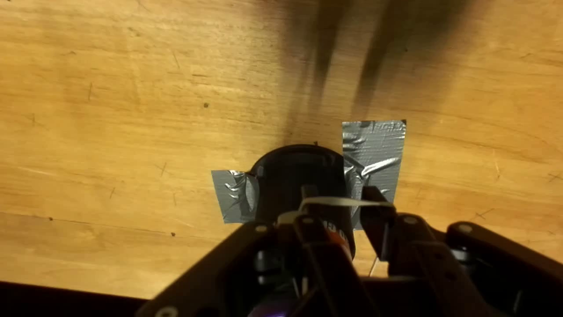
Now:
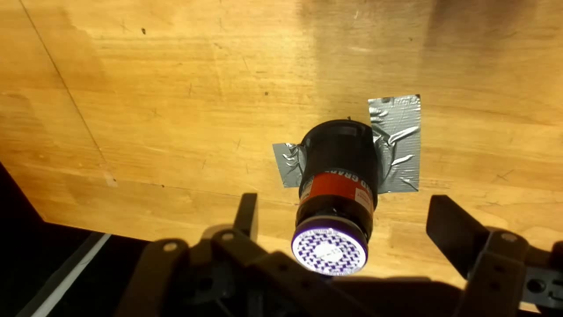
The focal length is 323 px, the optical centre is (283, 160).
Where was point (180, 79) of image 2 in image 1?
[73, 75]
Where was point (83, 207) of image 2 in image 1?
out of view
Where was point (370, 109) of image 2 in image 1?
[344, 134]
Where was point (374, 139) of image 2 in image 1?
[345, 170]
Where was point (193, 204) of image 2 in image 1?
[97, 242]
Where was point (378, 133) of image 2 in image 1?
[350, 163]
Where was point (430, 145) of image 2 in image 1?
[409, 179]
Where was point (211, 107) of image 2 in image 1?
[124, 119]
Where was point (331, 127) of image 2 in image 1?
[292, 153]
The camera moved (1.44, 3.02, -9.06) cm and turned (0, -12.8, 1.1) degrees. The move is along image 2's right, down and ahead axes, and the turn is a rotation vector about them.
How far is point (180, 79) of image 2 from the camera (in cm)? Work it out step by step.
Match in image 1: (73, 75)
Lens distortion: small
With the camera's turn undone = (73, 75) rotated by (0, 12.8, -1.1) degrees = (163, 87)
Parallax in x = 163 - 180 = -17 px
Pixels from centre = 163 - 283 = -120 px
Depth = (focal length × move right - pixels from centre × move ahead) / parallax = (323 × 1.44 - (-120) × (-9.06)) / (-17) = (465.12 - 1087.2) / (-17) = -622.08 / (-17) = 36.6 cm
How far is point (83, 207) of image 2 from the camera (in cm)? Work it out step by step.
Match in image 1: out of view, so can't triangulate
Depth by eye ≈ 60.4 cm
